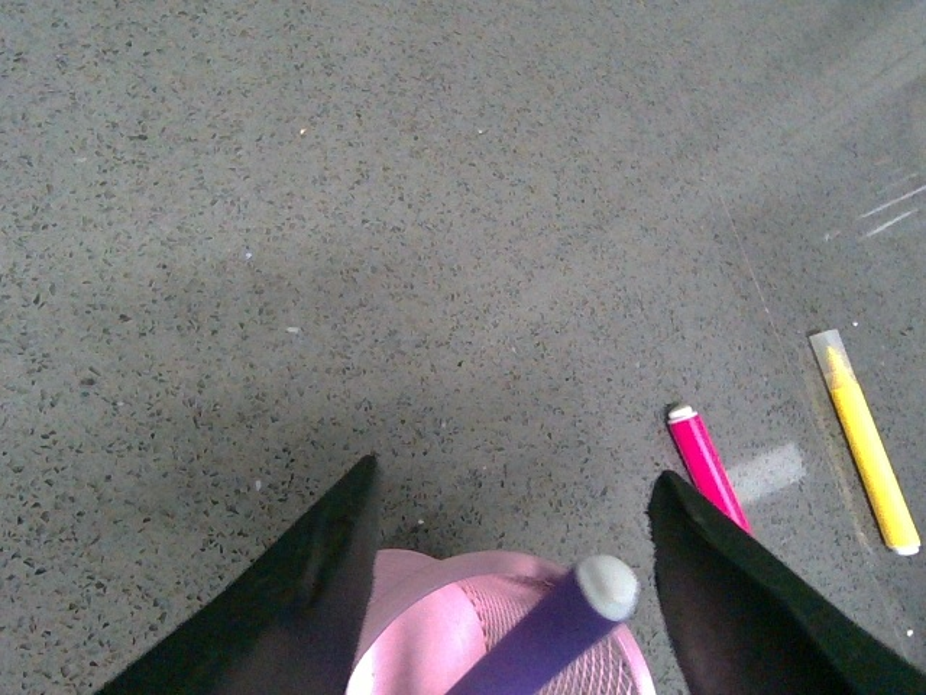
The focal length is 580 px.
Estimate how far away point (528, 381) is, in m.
0.262
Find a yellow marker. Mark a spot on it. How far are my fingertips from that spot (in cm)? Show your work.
Where the fingertips would meet: at (513, 477), depth ~ 10.2 cm
Yellow marker: at (870, 455), depth ~ 31.5 cm
Forward = object depth - fingertip depth = 31.5 - 10.2 = 21.3 cm
Right of the fingertips ~ 21.6 cm
Down from the fingertips ~ 3.3 cm
Straight-line distance = sqrt(forward**2 + right**2 + down**2) = sqrt(21.3**2 + 21.6**2 + 3.3**2) = 30.5 cm
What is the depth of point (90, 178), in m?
0.220
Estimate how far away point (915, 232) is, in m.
0.423
